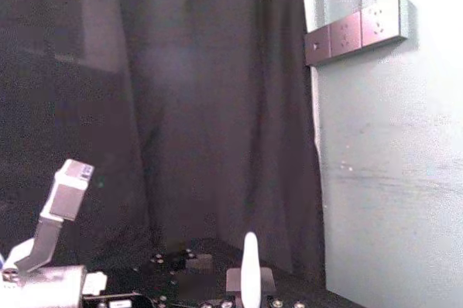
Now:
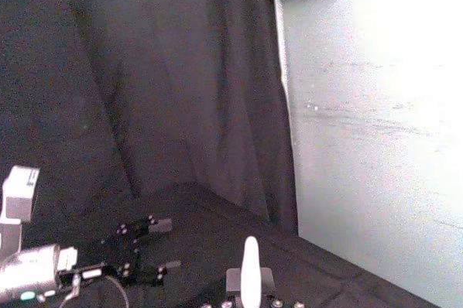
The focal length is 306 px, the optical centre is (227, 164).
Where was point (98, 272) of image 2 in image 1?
[128, 303]
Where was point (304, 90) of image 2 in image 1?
[338, 150]
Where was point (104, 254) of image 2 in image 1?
[136, 283]
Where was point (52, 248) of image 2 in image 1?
[79, 268]
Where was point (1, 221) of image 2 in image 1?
[42, 215]
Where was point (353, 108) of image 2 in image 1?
[392, 169]
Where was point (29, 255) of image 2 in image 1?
[54, 272]
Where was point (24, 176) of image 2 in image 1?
[78, 169]
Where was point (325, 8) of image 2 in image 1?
[362, 73]
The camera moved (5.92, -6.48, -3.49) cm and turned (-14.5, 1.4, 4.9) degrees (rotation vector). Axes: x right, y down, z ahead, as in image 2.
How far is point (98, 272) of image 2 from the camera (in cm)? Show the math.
In image 1: (128, 303)
Lens distortion: small
Corrected for the turn = (128, 303) rotated by (14.5, -1.4, -4.9) degrees = (136, 226)
Parallax in y = 226 - 272 = -46 px
Pixels from centre = 226 - 164 = 62 px
Depth = (focal length * move down - pixels from centre * move ahead) / parallax = (306 * (-6.48) - 62 * (-3.49)) / (-46) = (-1982.88 - (-216.38)) / (-46) = -1766.5 / (-46) = 38.4 cm
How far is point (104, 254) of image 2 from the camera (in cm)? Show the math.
In image 1: (136, 283)
Lens distortion: small
Corrected for the turn = (136, 283) rotated by (14.5, -1.4, -4.9) degrees = (141, 208)
Parallax in y = 208 - 254 = -46 px
Pixels from centre = 208 - 164 = 44 px
Depth = (focal length * move down - pixels from centre * move ahead) / parallax = (306 * (-6.48) - 44 * (-3.49)) / (-46) = (-1982.88 - (-153.56)) / (-46) = -1829.32 / (-46) = 39.8 cm
